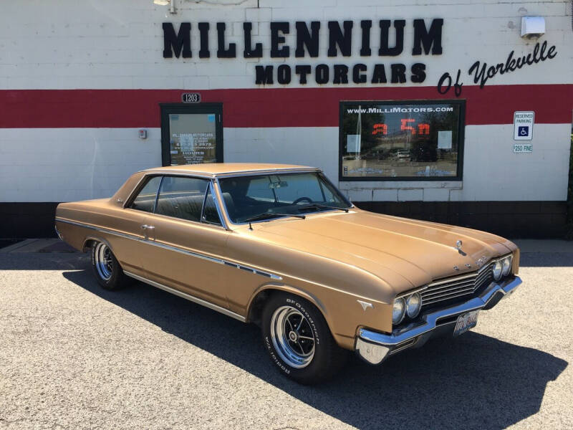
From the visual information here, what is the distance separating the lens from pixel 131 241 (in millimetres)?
4891

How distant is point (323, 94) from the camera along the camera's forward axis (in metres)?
8.52

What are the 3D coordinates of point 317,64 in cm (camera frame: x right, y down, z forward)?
(56, -271, 847)

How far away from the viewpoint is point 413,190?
866cm

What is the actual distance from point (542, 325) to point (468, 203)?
4.43 m

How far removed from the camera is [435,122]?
8.62 meters

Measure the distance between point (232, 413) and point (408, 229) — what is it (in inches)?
82.2

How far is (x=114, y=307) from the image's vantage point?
16.4ft

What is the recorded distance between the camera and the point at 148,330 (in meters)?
4.39

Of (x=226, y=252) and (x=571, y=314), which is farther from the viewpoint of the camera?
(x=571, y=314)

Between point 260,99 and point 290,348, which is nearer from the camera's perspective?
point 290,348

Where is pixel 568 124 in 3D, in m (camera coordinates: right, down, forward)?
(5.01, -1.61, 8.34)

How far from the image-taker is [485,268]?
11.8 ft

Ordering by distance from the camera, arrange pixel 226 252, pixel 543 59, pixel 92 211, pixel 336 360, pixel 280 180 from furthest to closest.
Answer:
pixel 543 59, pixel 92 211, pixel 280 180, pixel 226 252, pixel 336 360

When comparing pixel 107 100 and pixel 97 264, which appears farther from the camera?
pixel 107 100

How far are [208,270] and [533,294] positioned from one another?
3.84m

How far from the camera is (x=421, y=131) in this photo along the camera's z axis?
866 cm

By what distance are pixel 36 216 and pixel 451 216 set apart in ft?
25.3

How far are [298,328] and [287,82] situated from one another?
19.8 ft

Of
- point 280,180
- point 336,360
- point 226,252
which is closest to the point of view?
point 336,360

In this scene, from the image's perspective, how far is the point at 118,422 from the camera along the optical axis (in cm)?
292

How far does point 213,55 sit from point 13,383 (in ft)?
21.7

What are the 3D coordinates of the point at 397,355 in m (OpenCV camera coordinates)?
(0.91, 1.16, 3.86)
